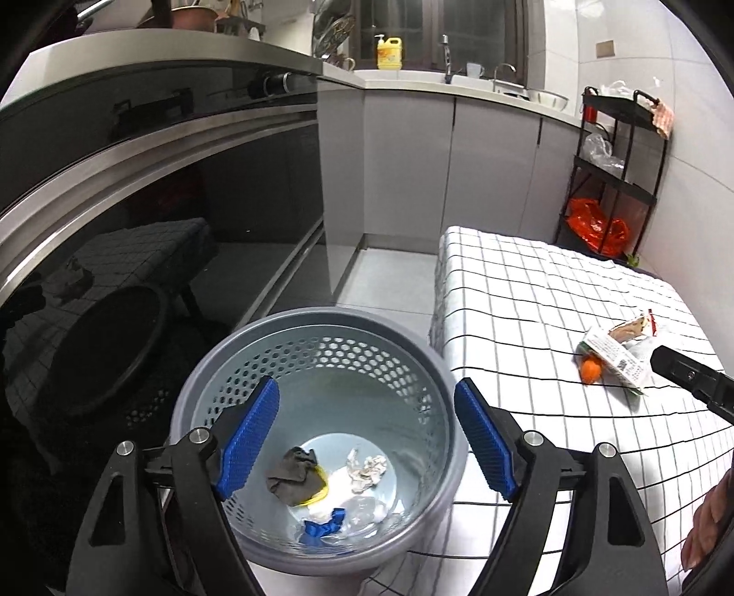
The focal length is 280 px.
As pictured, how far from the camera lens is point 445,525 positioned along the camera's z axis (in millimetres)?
163

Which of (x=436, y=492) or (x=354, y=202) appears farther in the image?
(x=354, y=202)

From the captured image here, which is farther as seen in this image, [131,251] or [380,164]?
[380,164]

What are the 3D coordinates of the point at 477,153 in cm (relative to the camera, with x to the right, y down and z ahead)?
(43.2, -60.7, 93.4)

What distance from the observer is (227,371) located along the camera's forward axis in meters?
0.28

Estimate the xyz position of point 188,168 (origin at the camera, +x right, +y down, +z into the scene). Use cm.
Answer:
(-20.0, -15.5, 23.9)

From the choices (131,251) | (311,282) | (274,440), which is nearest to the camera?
(131,251)

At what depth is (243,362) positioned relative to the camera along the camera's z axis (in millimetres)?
294

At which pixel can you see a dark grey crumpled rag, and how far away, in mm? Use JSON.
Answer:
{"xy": [293, 475], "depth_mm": 351}

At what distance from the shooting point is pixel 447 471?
6.99 inches

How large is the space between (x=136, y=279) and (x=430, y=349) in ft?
1.00

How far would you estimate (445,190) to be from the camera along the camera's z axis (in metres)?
1.07

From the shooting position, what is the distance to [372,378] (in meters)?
0.35

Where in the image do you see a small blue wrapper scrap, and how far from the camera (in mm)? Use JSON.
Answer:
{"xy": [323, 527], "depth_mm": 291}

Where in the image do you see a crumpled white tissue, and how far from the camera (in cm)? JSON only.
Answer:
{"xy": [367, 468], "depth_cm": 36.7}

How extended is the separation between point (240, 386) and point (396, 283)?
88.9 cm

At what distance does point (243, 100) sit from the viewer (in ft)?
0.95

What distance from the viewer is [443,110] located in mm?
853

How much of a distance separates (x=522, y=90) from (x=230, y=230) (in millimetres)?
1626

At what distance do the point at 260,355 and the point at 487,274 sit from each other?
0.35 m
